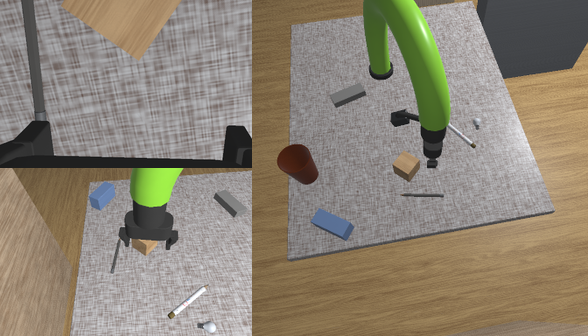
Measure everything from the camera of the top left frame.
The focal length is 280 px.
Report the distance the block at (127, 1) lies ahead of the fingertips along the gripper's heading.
Around 5.0 cm

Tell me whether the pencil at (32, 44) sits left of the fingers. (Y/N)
Y

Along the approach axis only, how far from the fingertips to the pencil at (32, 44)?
Around 9.7 cm

